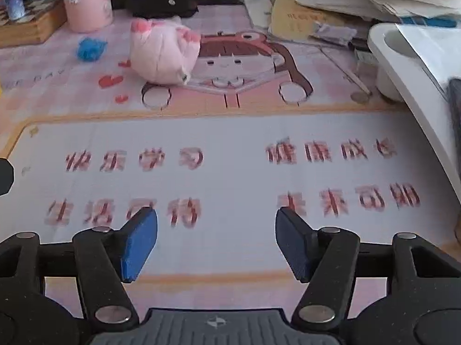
Query: will need to grip the pink plush toy near (166, 48), how wide is it
Result: Approx. 8.1 cm.
Query: Find which of the small blue toy near (91, 48) and the pink plush toy near (166, 48) lies farther from the camera.
Result: The small blue toy.
